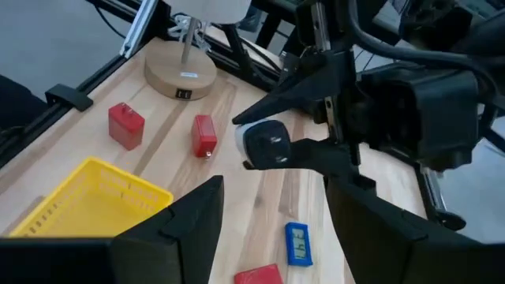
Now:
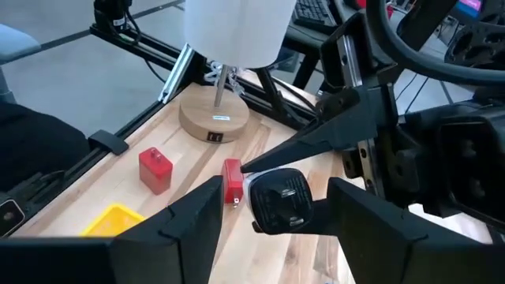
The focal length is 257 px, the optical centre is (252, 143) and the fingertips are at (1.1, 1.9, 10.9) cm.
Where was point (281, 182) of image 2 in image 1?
[270, 131]
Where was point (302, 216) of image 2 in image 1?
[285, 156]
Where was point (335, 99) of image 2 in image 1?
[308, 60]
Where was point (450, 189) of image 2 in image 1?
[387, 131]
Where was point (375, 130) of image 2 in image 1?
[338, 87]
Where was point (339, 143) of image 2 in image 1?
[311, 98]
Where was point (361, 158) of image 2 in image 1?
[327, 108]
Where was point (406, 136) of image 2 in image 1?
[361, 91]
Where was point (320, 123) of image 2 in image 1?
[297, 81]
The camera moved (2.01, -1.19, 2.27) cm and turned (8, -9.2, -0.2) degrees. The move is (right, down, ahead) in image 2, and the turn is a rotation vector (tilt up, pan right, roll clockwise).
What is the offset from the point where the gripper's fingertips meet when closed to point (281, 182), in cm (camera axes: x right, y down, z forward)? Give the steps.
Match in image 1: (270, 131)
Lens distortion: small
Corrected for the turn = (270, 131) rotated by (-8, 9.2, 0.2) degrees = (312, 167)
Shift in x = 312 - 281 = 31 px
Pixels from centre = 312 - 252 = 60 px
Depth = (focal length * move right - pixels from centre * move ahead) / shift = (257 * 2.01 - 60 * 2.27) / 31 = (516.57 - 136.2) / 31 = 380.37 / 31 = 12.3 cm
Right of the camera = (x - centre x) * depth / focal length = (281 - 252) * 12.3 / 257 = 1.4 cm
Down from the camera = (y - centre y) * depth / focal length = (182 - 143) * 12.3 / 257 = 1.9 cm
From the fingertips = (right, down, depth) - fingertips = (1.4, 1.9, 12.3) - (1.1, 1.9, 10.9) = (0.3, 0.0, 1.4) cm
If I closed now, would that point be between the fingertips? maybe
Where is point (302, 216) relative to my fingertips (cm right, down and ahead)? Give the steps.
Match in image 1: (285, 156)
Lens distortion: small
Corrected for the turn = (285, 156) rotated by (-8, 9.2, 0.2) degrees = (329, 194)
Shift in x = 329 - 302 = 27 px
Pixels from centre = 329 - 252 = 77 px
Depth = (focal length * move right - pixels from centre * move ahead) / shift = (257 * 2.01 - 77 * 2.27) / 27 = (516.57 - 174.79) / 27 = 341.78 / 27 = 12.7 cm
Right of the camera = (x - centre x) * depth / focal length = (302 - 252) * 12.7 / 257 = 2.5 cm
Down from the camera = (y - centre y) * depth / focal length = (216 - 143) * 12.7 / 257 = 3.6 cm
From the fingertips = (right, down, depth) - fingertips = (2.5, 3.6, 12.7) - (1.1, 1.9, 10.9) = (1.4, 1.7, 1.8) cm
If I closed now, would that point be between the fingertips? no
